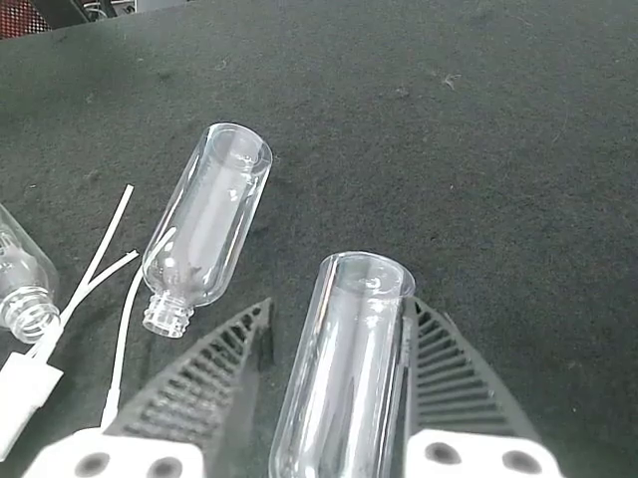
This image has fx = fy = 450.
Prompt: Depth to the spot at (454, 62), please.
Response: About 28 centimeters

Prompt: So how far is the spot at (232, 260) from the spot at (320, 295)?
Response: About 5 centimeters

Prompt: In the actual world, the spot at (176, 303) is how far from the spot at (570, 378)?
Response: About 16 centimeters

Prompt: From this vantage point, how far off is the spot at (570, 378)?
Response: About 18 centimeters

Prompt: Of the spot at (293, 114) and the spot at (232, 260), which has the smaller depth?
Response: The spot at (232, 260)

